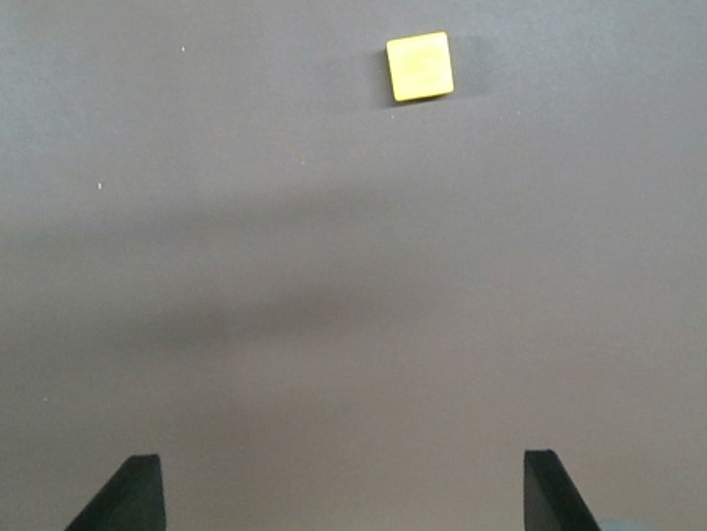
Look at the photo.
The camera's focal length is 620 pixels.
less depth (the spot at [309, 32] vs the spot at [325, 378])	spot at [309, 32]
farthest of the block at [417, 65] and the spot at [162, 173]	spot at [162, 173]
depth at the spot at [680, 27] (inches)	20
